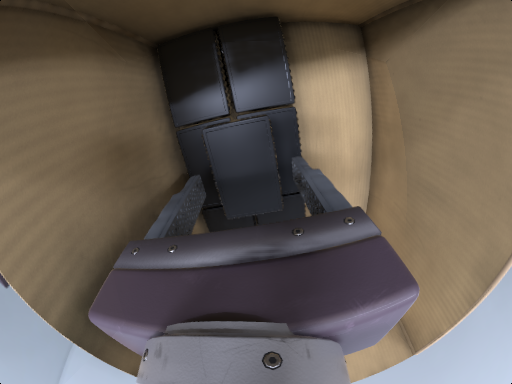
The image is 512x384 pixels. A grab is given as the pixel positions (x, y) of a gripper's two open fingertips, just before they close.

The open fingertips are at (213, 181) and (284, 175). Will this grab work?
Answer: Yes

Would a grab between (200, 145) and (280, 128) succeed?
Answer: Yes

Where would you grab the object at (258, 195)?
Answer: [[208, 172], [284, 158]]

